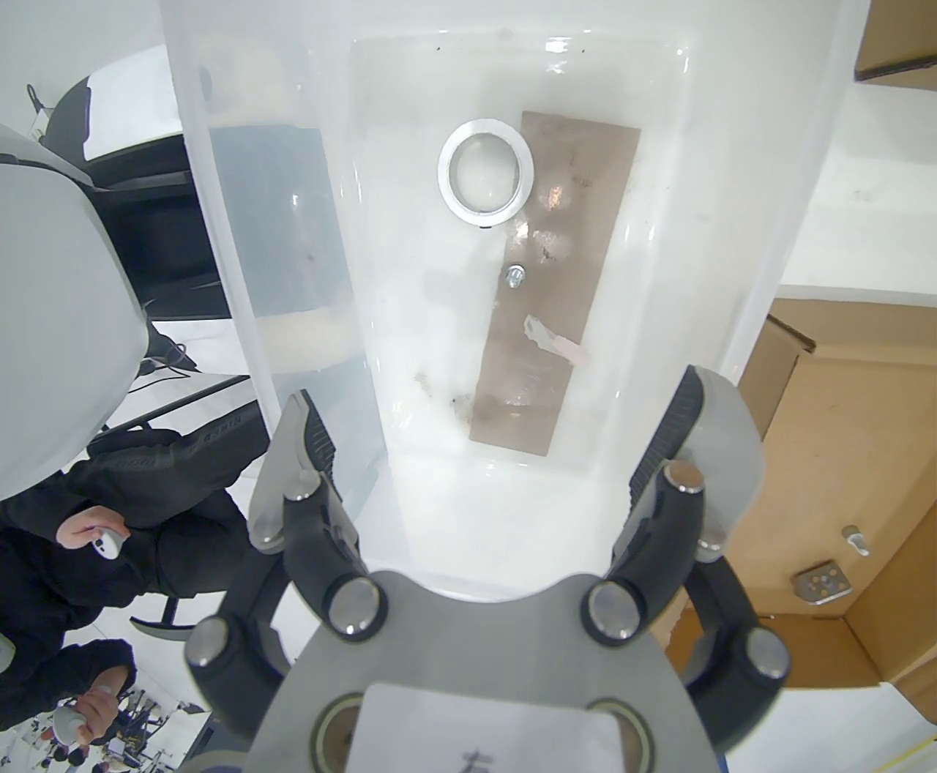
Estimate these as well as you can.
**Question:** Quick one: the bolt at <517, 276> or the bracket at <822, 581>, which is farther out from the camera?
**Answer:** The bracket.

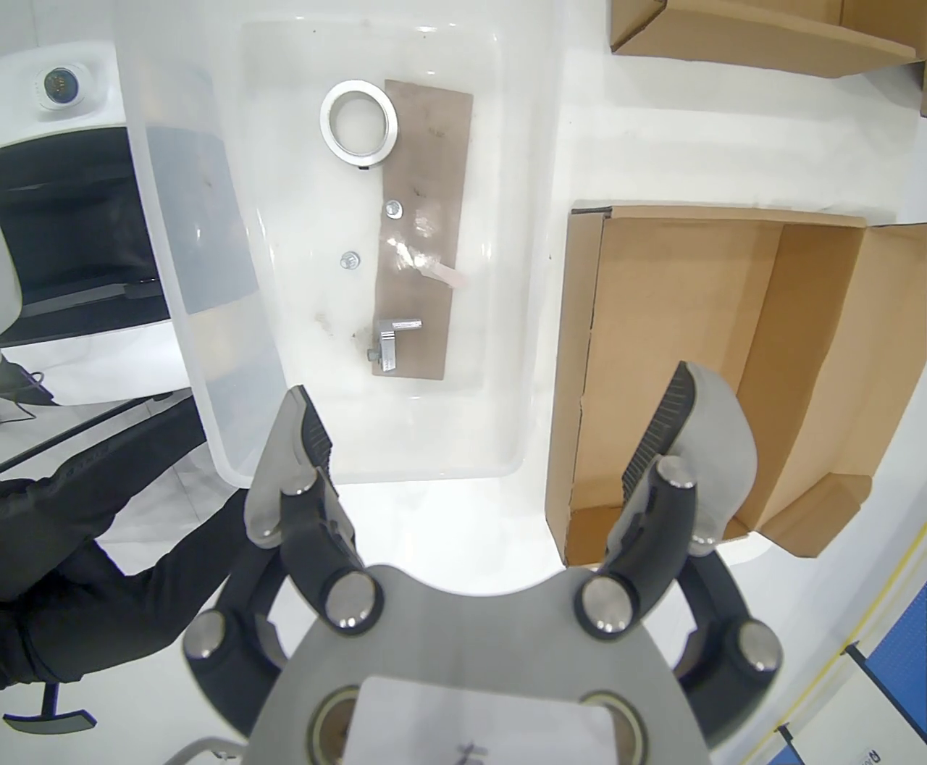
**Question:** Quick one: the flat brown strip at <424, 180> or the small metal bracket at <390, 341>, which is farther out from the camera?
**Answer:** The small metal bracket.

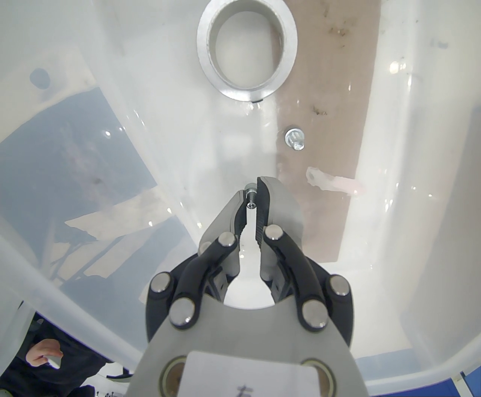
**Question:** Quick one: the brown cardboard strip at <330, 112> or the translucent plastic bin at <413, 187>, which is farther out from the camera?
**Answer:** The translucent plastic bin.

